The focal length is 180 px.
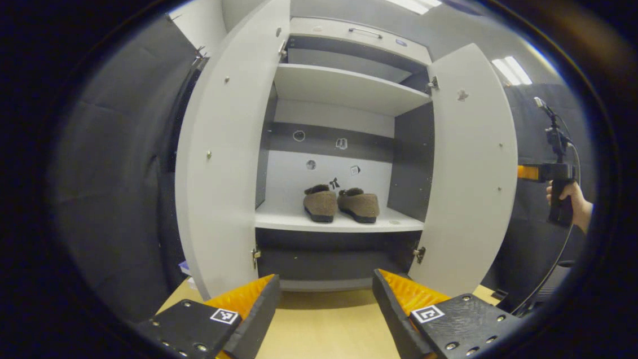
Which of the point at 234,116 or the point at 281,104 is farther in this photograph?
the point at 281,104

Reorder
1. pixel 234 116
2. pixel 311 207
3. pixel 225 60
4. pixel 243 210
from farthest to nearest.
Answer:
pixel 311 207, pixel 243 210, pixel 234 116, pixel 225 60

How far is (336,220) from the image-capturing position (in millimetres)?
490

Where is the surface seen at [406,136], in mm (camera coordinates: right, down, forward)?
(343, -192, 635)

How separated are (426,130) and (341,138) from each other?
1.083ft

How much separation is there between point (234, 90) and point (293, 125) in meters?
0.471

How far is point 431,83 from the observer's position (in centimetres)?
42.8

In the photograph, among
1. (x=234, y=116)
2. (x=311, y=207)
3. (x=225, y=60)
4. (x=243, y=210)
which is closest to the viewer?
(x=225, y=60)

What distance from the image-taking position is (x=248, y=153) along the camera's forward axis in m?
0.329

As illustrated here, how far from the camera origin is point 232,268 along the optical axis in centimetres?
24.8

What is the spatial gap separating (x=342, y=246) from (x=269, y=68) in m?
0.663

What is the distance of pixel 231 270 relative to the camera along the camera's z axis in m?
0.241

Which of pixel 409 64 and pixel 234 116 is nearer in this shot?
pixel 234 116

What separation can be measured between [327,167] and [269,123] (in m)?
0.288

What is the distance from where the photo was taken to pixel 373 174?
0.735 metres

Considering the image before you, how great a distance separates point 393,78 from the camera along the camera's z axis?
2.014 feet

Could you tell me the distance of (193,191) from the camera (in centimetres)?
14.8

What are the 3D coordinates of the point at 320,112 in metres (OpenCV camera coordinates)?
(0.006, -0.301, 0.671)

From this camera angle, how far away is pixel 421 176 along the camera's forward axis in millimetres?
543

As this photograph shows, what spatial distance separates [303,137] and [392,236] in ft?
1.825

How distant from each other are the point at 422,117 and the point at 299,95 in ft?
1.498

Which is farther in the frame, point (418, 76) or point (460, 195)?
point (418, 76)

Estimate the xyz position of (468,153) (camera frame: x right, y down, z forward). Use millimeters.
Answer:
(382, -79, 340)
